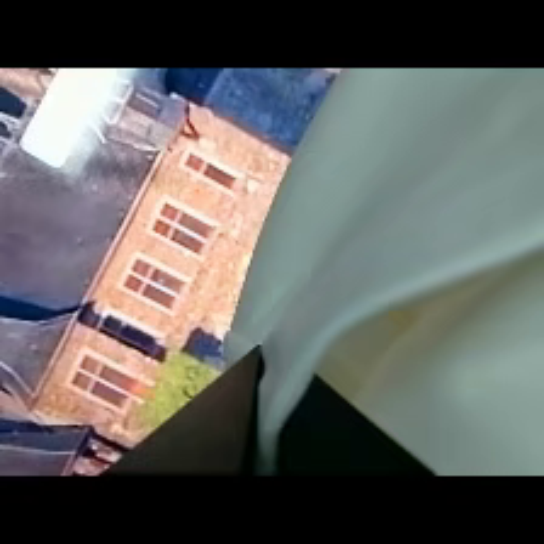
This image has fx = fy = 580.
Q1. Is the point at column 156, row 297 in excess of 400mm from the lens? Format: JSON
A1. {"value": false}

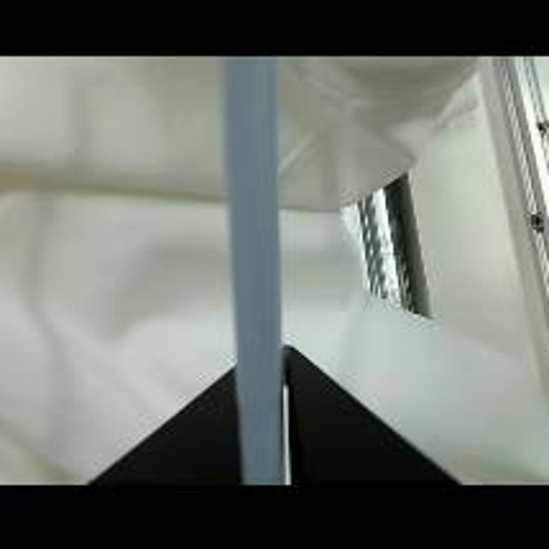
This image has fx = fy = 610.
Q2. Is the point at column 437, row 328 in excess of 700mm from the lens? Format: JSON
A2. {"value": false}

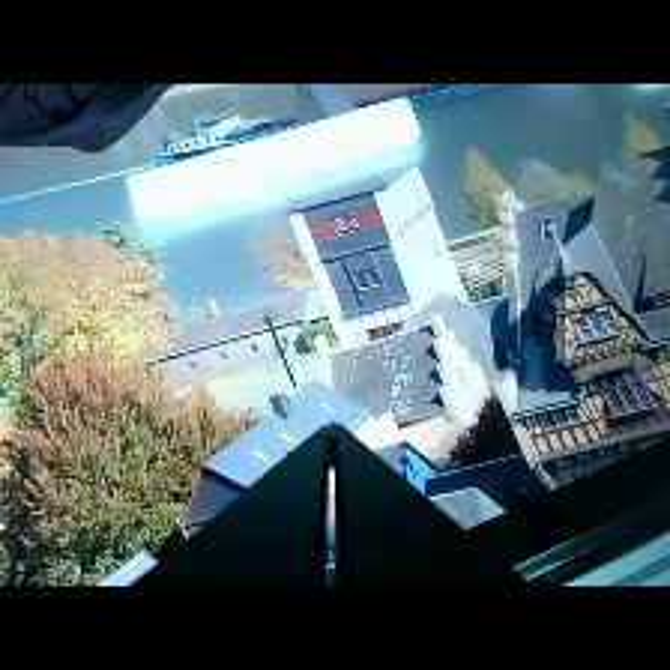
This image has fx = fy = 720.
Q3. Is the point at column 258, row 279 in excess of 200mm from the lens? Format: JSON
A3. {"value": true}

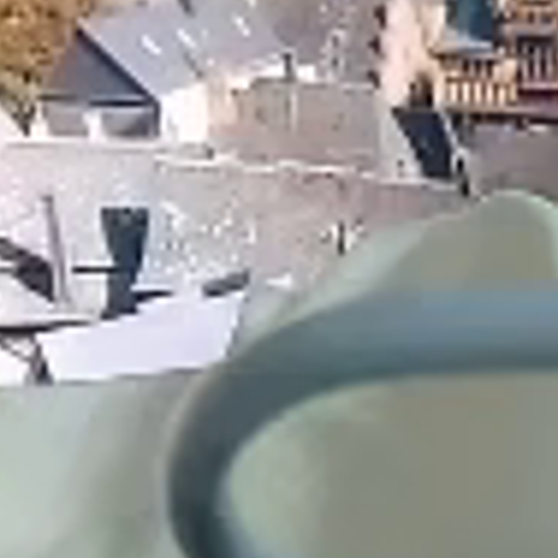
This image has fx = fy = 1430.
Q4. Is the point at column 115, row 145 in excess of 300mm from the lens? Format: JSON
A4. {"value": true}

